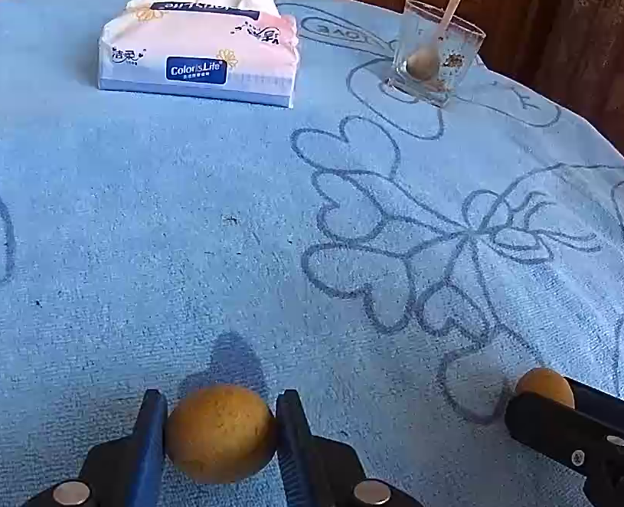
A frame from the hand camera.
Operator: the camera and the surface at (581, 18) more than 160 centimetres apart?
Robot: no
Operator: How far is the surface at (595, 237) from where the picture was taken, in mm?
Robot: 283
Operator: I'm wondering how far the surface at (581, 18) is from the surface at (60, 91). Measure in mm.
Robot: 1178
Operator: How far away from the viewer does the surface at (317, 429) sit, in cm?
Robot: 14.6
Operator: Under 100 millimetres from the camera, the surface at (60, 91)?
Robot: no
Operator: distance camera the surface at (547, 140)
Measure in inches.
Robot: 14.9
